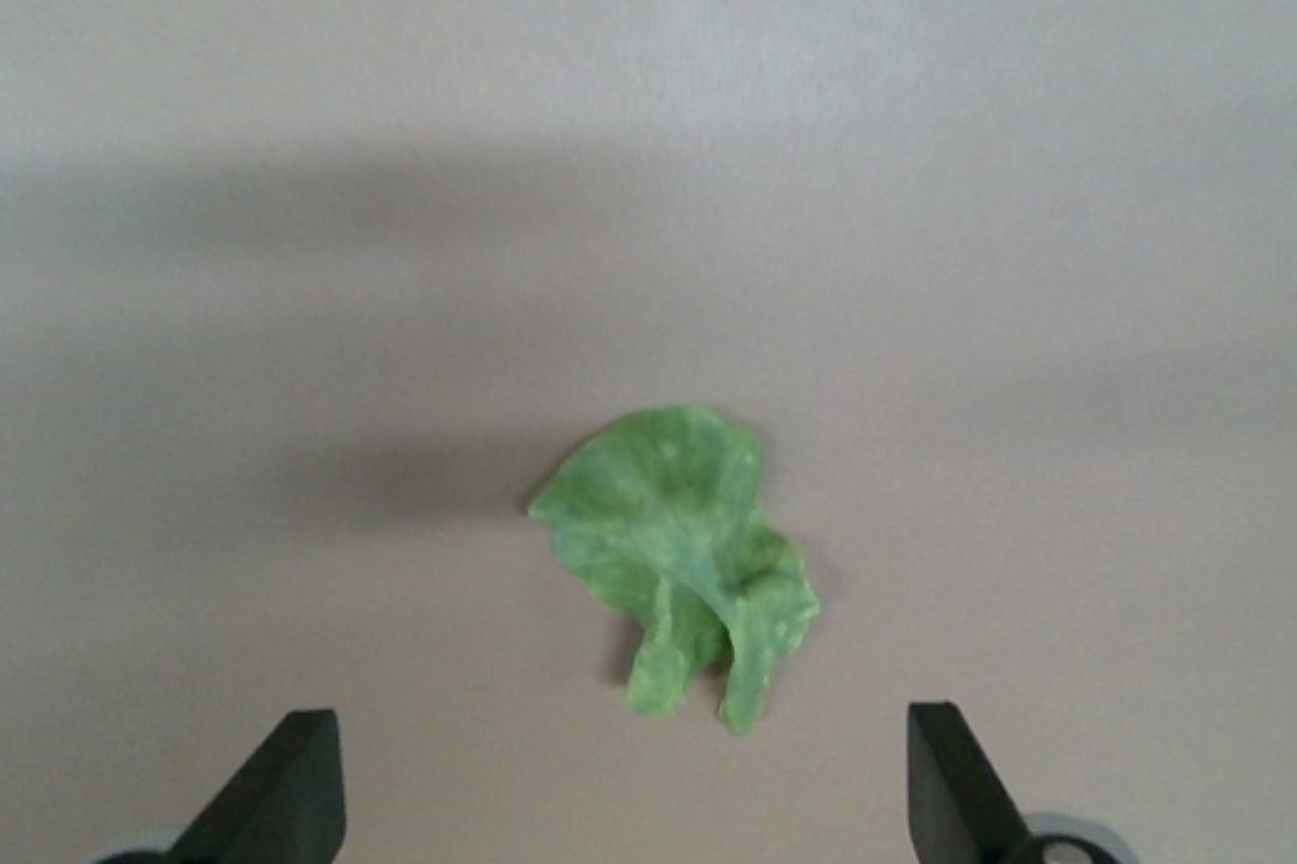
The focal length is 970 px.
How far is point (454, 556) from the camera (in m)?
0.355
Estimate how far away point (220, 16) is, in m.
0.305
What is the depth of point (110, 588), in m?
0.346
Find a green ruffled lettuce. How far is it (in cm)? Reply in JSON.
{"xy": [685, 563], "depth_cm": 33.3}
